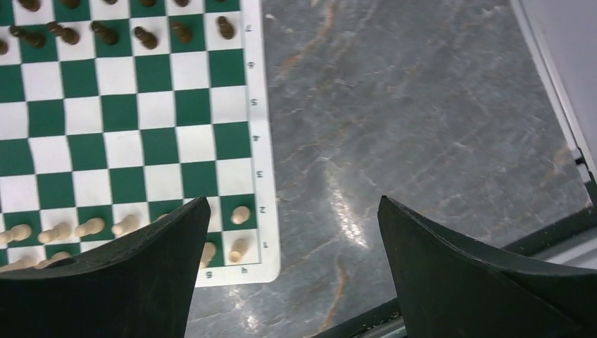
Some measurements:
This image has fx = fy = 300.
Question: Should you shift left or right to be lined up with the board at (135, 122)? Tell me briefly.
Answer: Left, no doubt.

Question: what is distance of the board to the camera
Tell me briefly.
Answer: Estimated at 30.5 centimeters.

